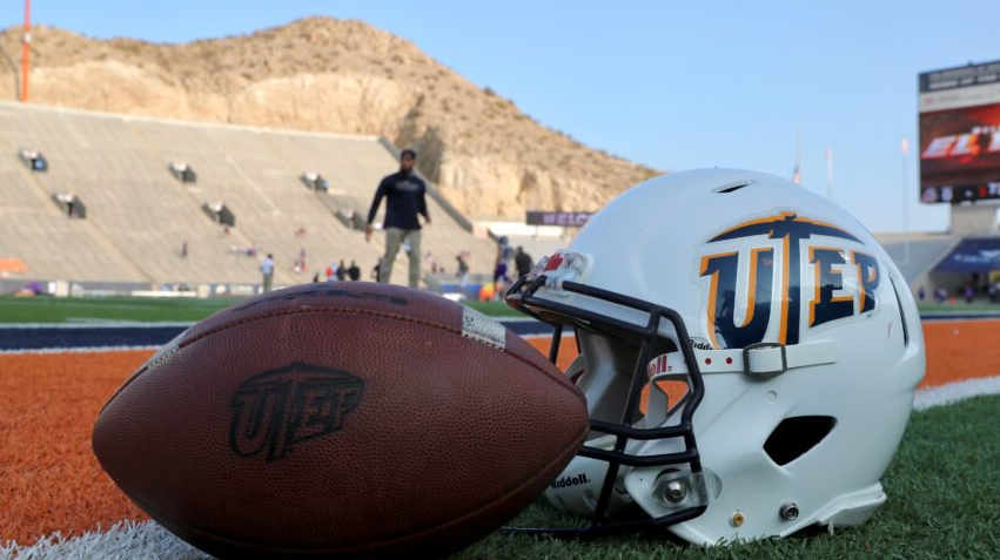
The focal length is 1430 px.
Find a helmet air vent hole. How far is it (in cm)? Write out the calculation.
Pixel: (797, 437)
Edges: (765, 452), (834, 418)
Apparent span = sqrt((834 - 765)^2 + (452 - 418)^2) = 77 px
Physical span ≈ 5.7 cm
Depth = focal length * physical span / apparent span = 1430 * 5.7 / 77 = 105.9 cm
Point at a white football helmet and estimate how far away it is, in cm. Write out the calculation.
Pixel: (729, 359)
Edges: (609, 204), (856, 521)
Apparent span = sqrt((856 - 609)^2 + (521 - 204)^2) = 402 px
Physical span ≈ 29.1 cm
Depth = focal length * physical span / apparent span = 1430 * 29.1 / 402 = 103.5 cm
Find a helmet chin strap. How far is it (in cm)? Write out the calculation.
Pixel: (735, 364)
Edges: (650, 385), (838, 343)
Apparent span = sqrt((838 - 650)^2 + (385 - 343)^2) = 193 px
Physical span ≈ 13.6 cm
Depth = focal length * physical span / apparent span = 1430 * 13.6 / 193 = 100.8 cm
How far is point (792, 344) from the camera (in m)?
1.024
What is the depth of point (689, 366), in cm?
99.5
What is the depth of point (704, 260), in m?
1.028
